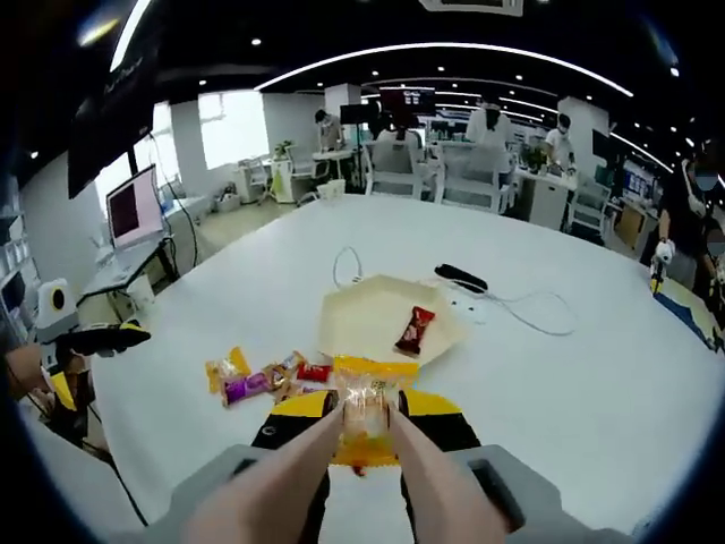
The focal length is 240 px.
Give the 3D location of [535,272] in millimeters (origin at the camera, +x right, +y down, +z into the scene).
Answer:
(408, -18, 475)

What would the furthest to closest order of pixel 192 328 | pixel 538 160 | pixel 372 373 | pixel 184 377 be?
pixel 538 160, pixel 192 328, pixel 184 377, pixel 372 373

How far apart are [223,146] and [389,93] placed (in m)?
3.740

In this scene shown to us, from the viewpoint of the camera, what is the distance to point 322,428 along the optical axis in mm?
71

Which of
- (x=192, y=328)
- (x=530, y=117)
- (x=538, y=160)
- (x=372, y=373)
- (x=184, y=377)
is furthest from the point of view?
(x=530, y=117)

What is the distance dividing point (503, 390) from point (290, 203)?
4.012m

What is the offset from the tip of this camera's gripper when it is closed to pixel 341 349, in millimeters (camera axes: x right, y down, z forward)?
(-47, 46, 209)

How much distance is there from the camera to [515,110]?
4018 millimetres

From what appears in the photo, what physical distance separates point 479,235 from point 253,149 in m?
5.470

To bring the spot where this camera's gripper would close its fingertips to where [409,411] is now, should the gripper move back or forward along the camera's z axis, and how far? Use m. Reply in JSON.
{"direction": "back", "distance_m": 0.044}

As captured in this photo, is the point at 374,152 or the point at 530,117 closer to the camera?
the point at 374,152

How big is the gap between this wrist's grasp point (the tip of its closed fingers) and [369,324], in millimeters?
248

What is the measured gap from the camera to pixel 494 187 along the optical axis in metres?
1.424

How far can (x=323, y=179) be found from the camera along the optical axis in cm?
361.4

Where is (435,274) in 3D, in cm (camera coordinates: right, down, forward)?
(14.5, -1.1, 48.8)

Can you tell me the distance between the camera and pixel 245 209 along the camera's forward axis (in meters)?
3.874

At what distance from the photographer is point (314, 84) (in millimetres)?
4461

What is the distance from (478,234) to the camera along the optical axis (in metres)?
0.650

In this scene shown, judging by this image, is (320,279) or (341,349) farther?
(320,279)

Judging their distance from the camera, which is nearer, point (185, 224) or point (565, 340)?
point (565, 340)

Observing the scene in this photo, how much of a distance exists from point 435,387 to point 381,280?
216 millimetres

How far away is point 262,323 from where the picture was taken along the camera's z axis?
0.392 metres

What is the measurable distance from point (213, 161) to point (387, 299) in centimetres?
516.6

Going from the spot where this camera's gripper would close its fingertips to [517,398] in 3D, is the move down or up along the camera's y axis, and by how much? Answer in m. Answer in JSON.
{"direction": "down", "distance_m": 0.102}

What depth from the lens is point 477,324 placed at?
36.4 centimetres

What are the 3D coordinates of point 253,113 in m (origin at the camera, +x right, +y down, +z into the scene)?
(-2.559, -3.762, 3.994)

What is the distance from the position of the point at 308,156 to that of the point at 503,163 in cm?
288.5
